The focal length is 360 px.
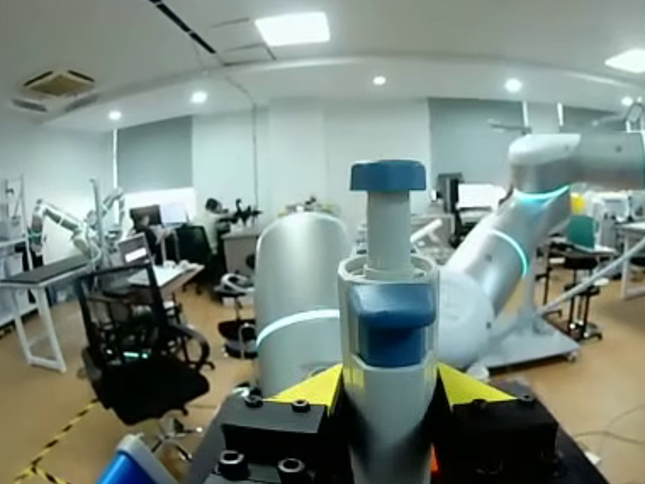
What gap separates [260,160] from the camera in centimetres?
534.7

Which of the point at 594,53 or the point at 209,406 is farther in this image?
the point at 594,53

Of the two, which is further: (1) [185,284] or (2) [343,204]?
(2) [343,204]

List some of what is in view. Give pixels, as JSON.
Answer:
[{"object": "pipette", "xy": [387, 438]}]

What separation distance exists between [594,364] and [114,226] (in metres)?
5.509

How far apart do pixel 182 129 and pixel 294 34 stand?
10.590 feet

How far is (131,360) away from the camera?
1542mm

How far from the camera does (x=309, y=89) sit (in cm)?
448.1

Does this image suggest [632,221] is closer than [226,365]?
No

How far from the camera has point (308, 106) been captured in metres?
5.058

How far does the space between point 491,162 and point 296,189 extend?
3.041m

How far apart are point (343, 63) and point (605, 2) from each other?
2.644m

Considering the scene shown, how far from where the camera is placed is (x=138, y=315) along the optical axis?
1.568m

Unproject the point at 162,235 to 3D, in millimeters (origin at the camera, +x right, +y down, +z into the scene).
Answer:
(-2300, -82, 4783)

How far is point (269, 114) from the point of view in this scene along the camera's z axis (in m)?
5.195

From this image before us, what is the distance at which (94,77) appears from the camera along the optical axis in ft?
9.997

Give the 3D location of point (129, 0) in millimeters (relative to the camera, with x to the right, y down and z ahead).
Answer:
(-1422, -1600, 1807)

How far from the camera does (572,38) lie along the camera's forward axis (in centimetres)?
243.6
